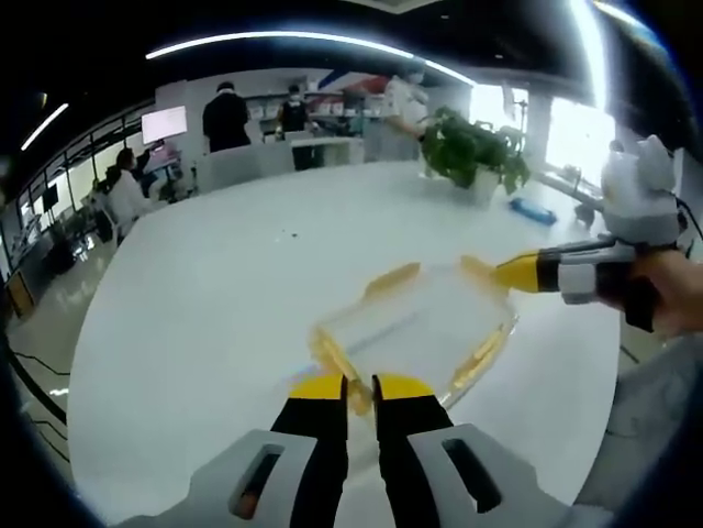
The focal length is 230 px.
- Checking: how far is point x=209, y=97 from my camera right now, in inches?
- It's roughly 110.1 in from the lens.
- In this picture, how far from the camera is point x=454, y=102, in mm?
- About 4316 mm from the camera.
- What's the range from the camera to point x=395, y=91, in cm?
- 119.9 cm.
